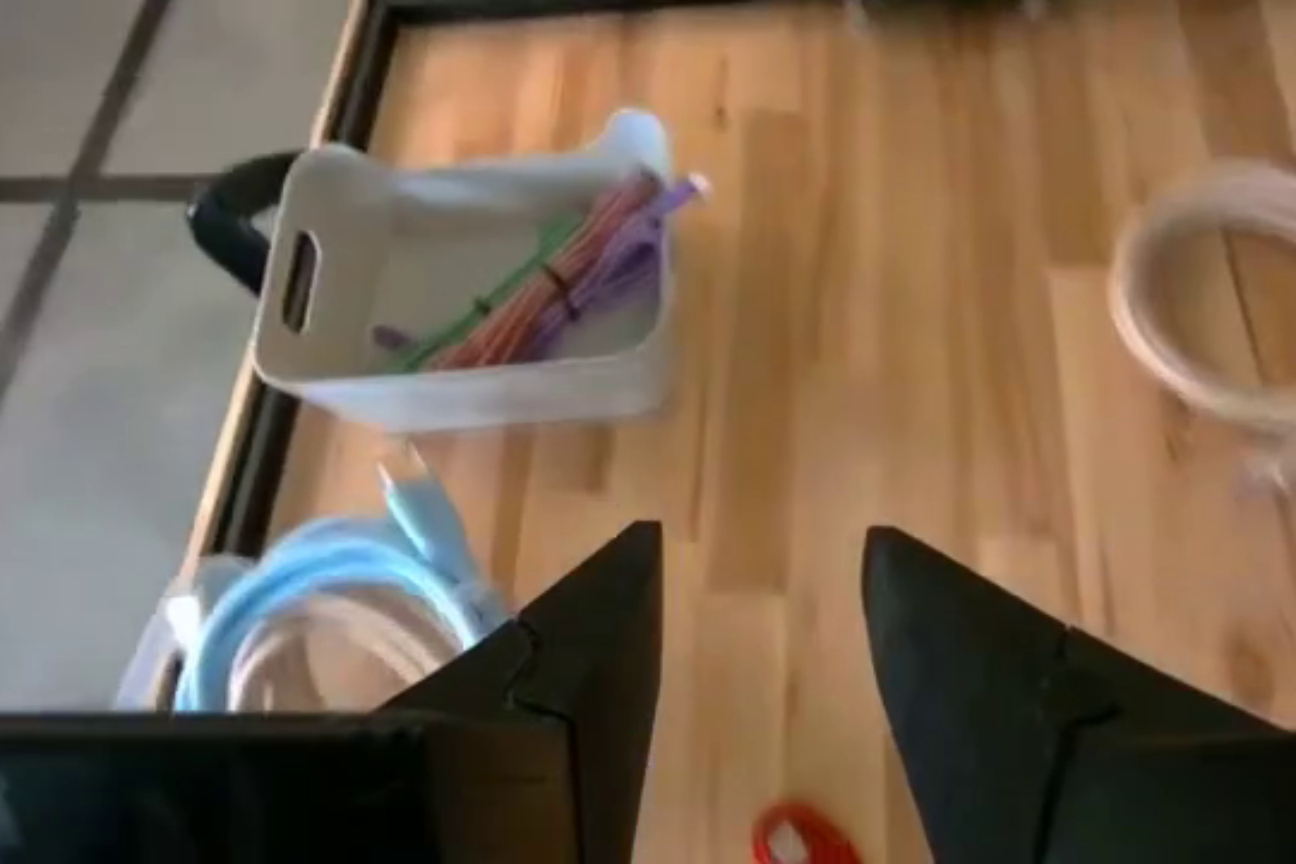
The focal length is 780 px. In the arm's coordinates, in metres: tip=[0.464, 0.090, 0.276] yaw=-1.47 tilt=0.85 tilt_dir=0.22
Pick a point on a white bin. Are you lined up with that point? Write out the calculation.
White bin: pixel (423, 236)
Where the gripper would land if lowered straight down: (807, 764)
Error right in the image ≈ -0.202 m
Error up in the image ≈ 0.282 m
Image right, in the arm's axes = (cos(yaw), sin(yaw)) = (cos(-1.47), sin(-1.47)) = (0.101, -0.995)
Image up, in the arm's axes = (-sin(yaw), cos(yaw)) = (0.995, 0.101)
Move = error right × image right + error up × image up = -0.202 × (0.101, -0.995) + 0.282 × (0.995, 0.101) = (0.260, 0.229) m
New position = tip + move = (0.464, 0.090) + (0.260, 0.229) = (0.724, 0.319) m
Distance to move = √(0.260² + 0.229²) = 0.346 m
Lined up (within 0.02 m)? 0.346 ≥ 0.02, so no
